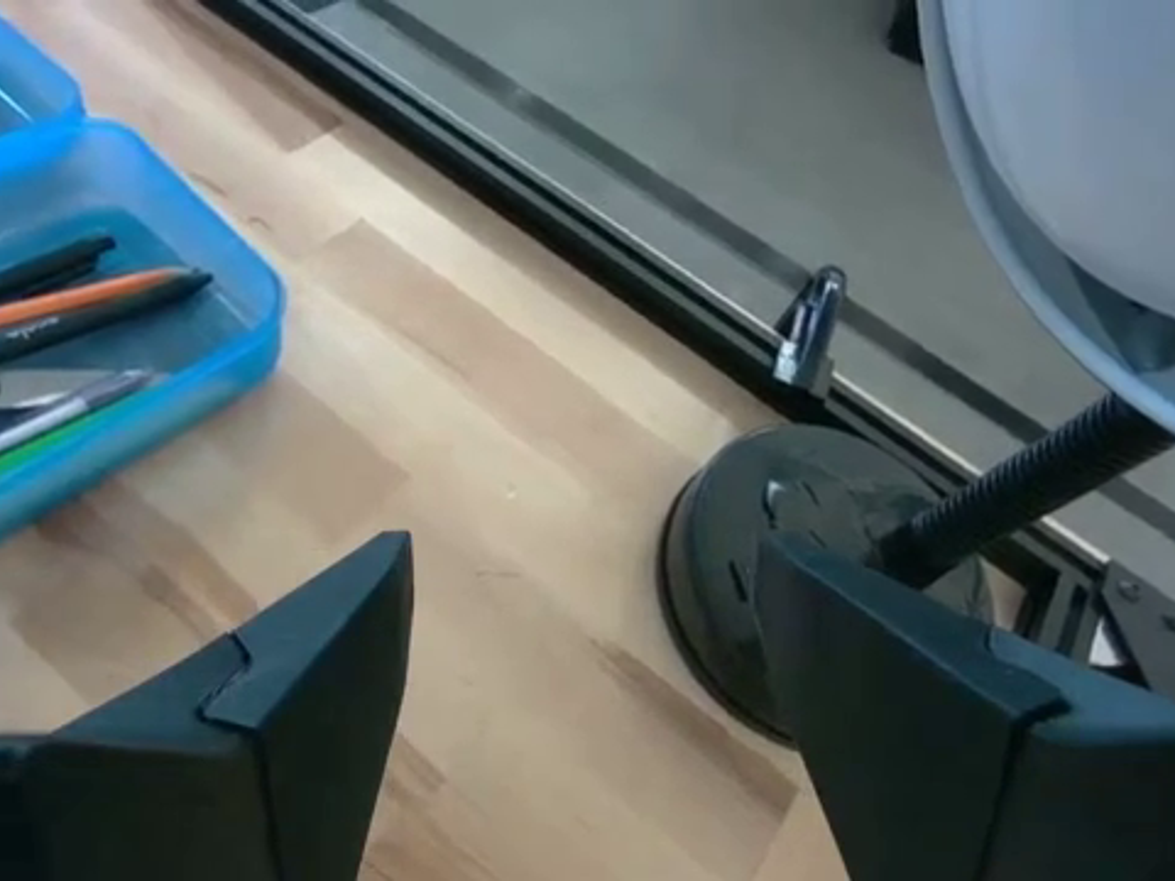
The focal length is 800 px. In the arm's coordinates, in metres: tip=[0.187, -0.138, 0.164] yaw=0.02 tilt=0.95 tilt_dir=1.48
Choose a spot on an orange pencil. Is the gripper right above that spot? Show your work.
Orange pencil: pixel (18, 312)
Going straight down, the gripper lands at: (478, 796)
Offset right in the image ≈ -0.183 m
Offset up in the image ≈ 0.160 m
Image right, in the arm's axes = (cos(yaw), sin(yaw)) = (cos(0.02), sin(0.02)) = (1.000, 0.020)
Image up, in the arm's axes = (-sin(yaw), cos(yaw)) = (-0.020, 1.000)
Move = offset right × image right + offset up × image up = -0.183 × (1.000, 0.020) + 0.160 × (-0.020, 1.000) = (-0.186, 0.156) m
New position = tip + move = (0.187, -0.138) + (-0.186, 0.156) = (0.001, 0.018) m
Length of the move = √((-0.186)² + 0.156²) = 0.243 m
Lined up (within 0.02 m)? 0.243 ≥ 0.02, so no
